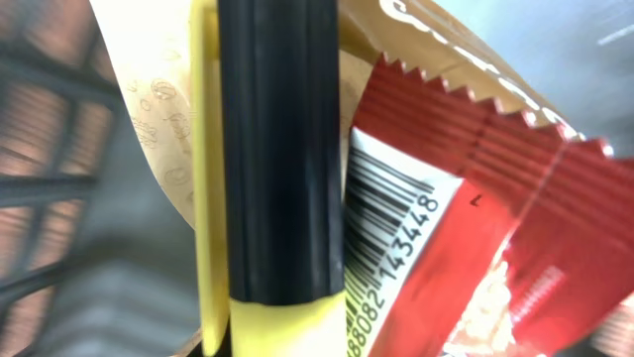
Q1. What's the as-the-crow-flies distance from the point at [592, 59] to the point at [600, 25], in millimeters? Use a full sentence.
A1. The vector from the point at [592, 59] to the point at [600, 25] has a length of 16 mm.

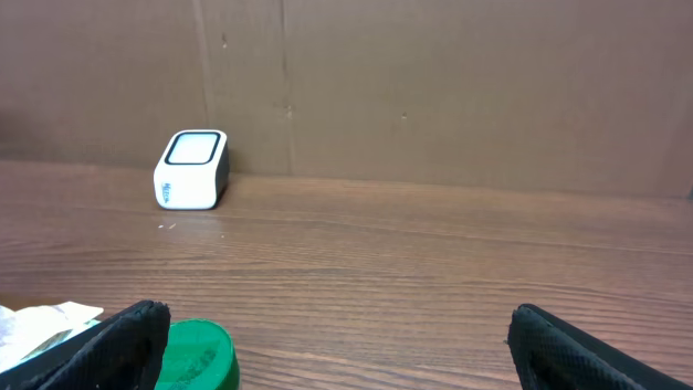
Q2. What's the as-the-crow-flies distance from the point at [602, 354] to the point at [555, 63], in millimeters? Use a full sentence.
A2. The vector from the point at [602, 354] to the point at [555, 63] has a length of 564 mm.

